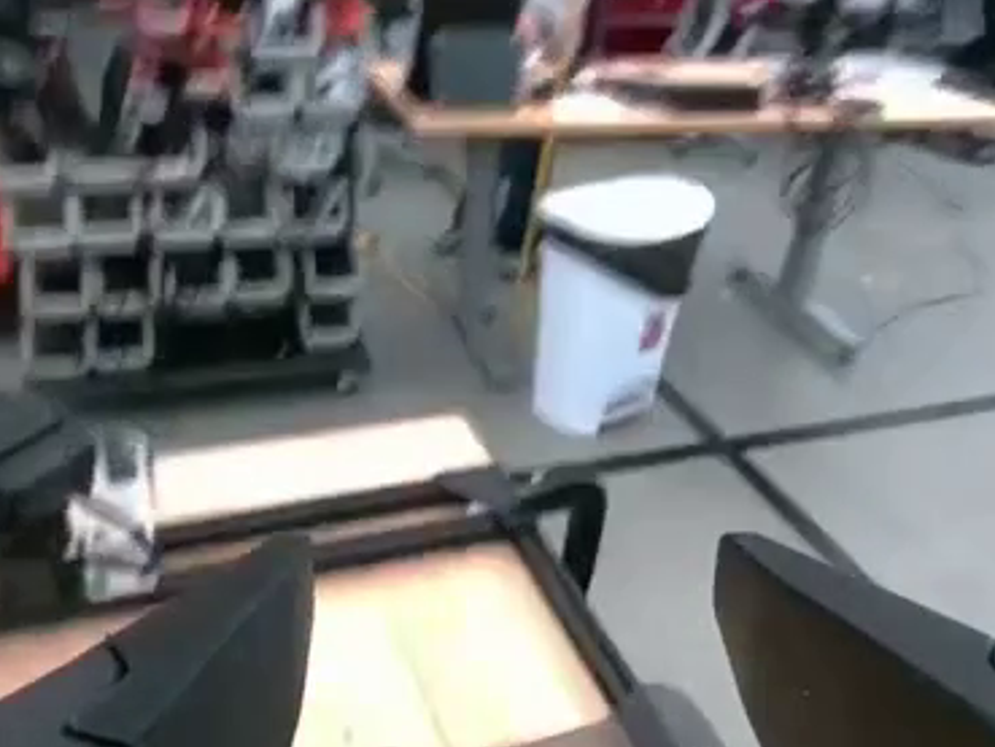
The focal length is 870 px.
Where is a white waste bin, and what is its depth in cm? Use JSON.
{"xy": [624, 225], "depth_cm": 210.4}
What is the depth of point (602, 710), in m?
0.586
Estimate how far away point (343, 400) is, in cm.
248.5
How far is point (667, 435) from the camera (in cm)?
242.8
